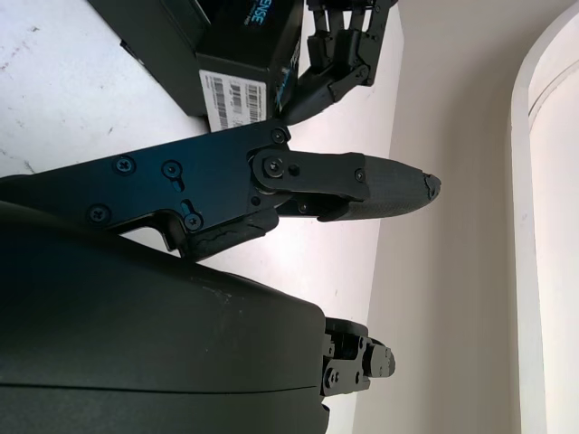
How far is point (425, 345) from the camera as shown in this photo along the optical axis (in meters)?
0.61

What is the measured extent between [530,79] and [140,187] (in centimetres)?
74.7

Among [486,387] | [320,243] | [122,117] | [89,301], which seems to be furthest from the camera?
[486,387]

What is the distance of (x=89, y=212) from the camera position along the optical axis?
0.223 ft

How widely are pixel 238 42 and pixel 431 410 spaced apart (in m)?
0.62

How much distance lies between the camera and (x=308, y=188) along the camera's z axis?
0.09 m

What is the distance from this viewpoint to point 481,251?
2.106 feet

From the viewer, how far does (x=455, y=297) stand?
2.059ft

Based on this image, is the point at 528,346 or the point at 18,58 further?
the point at 528,346

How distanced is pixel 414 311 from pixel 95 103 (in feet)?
2.00

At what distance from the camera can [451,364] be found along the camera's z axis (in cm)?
58.8

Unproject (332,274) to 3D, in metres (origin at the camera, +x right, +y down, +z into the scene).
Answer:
(0.045, 0.071, 0.451)

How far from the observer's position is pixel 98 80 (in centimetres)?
17.4

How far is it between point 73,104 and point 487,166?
2.370 ft

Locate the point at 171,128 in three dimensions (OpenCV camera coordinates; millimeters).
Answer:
(-76, -54, 216)

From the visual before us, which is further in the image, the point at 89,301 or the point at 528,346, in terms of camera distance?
the point at 528,346

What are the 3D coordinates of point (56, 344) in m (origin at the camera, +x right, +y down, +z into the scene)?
(-0.033, 0.017, 0.048)

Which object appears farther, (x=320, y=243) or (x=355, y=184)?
(x=320, y=243)

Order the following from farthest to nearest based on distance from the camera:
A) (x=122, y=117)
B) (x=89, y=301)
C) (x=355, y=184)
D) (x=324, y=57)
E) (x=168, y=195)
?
(x=324, y=57), (x=122, y=117), (x=355, y=184), (x=168, y=195), (x=89, y=301)

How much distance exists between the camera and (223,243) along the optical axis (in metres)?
0.08

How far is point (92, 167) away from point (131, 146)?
0.442 feet

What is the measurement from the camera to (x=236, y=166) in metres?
0.09

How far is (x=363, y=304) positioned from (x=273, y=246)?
0.30 m
